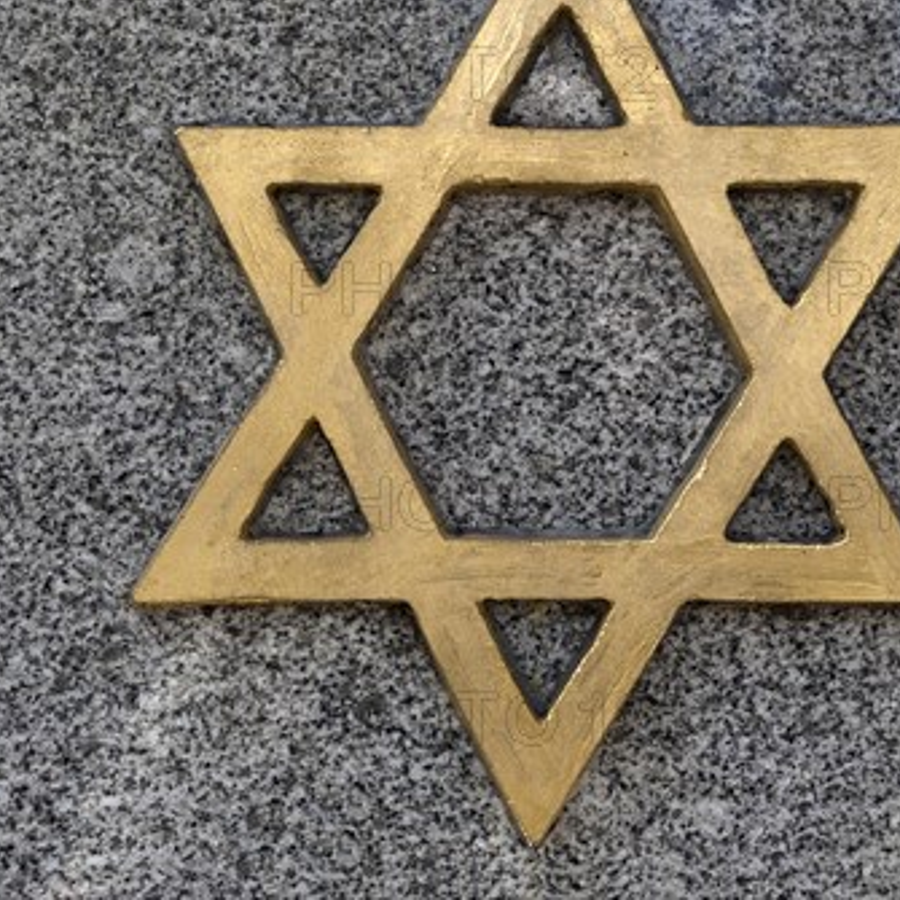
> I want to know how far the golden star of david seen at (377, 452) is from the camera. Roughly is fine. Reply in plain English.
0.57 meters from the camera.
